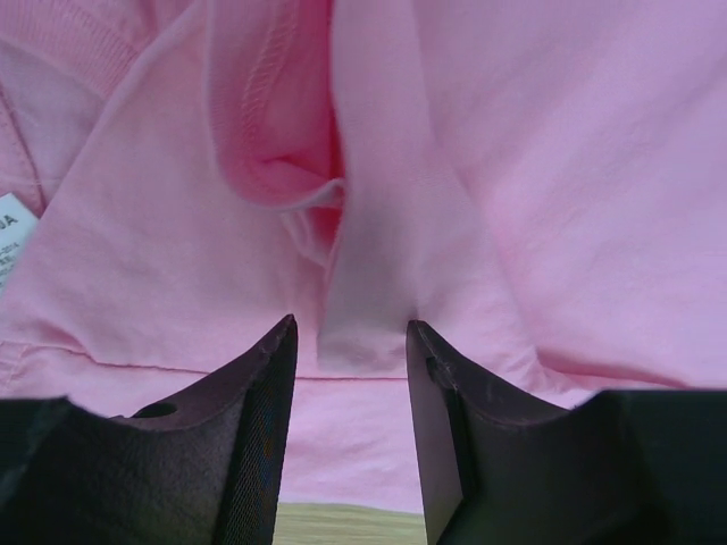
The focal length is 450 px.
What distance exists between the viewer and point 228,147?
126 mm

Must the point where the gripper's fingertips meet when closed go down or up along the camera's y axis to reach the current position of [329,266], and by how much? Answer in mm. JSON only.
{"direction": "up", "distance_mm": 21}

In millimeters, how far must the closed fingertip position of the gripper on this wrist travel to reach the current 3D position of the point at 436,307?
35

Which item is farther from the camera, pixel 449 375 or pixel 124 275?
pixel 124 275

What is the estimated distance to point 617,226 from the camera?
0.561ft

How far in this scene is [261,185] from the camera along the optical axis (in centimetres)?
13.1

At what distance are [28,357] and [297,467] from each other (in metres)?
0.124

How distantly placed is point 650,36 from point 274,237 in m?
0.132

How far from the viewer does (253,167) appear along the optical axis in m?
0.130

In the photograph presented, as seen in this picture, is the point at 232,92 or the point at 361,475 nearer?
the point at 232,92

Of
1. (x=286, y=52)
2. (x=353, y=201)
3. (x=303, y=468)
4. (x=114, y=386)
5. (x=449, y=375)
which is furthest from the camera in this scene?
(x=303, y=468)

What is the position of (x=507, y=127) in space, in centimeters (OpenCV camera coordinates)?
(4.6, -4.7, 14.2)

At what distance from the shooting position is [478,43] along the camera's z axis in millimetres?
127

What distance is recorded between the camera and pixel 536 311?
18.8 cm

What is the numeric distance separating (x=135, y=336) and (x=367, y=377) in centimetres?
9.1

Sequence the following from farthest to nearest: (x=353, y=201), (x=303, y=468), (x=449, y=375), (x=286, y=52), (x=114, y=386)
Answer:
(x=303, y=468)
(x=114, y=386)
(x=353, y=201)
(x=286, y=52)
(x=449, y=375)

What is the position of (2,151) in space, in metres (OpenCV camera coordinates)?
(-0.099, -0.034, 0.121)

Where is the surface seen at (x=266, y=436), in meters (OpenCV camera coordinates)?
(-0.021, 0.034, 0.093)

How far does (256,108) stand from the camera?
124 millimetres

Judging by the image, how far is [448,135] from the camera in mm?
140

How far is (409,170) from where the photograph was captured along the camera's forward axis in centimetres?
14.1

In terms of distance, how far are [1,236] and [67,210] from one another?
2.1 cm

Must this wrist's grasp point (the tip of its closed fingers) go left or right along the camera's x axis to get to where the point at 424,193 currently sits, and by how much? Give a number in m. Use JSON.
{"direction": "right", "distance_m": 0.023}

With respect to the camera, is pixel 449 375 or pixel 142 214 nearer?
pixel 449 375

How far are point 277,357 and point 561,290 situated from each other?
12.7cm

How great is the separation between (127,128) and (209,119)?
2.3cm

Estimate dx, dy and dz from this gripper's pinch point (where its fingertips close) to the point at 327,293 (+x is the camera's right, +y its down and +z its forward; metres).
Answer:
(-0.009, -0.012, 0.005)
